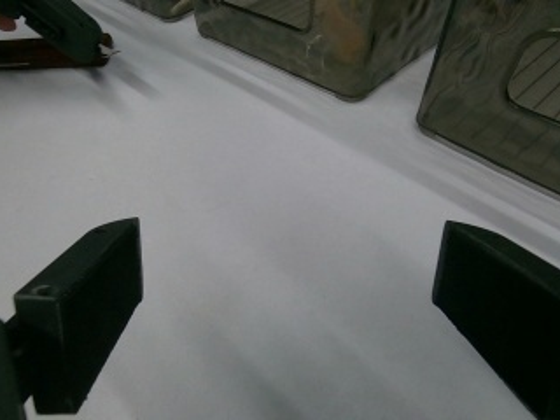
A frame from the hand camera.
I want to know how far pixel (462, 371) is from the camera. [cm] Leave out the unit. 12.3
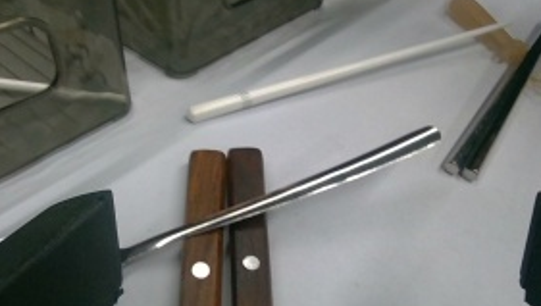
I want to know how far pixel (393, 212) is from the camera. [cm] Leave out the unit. 18.8
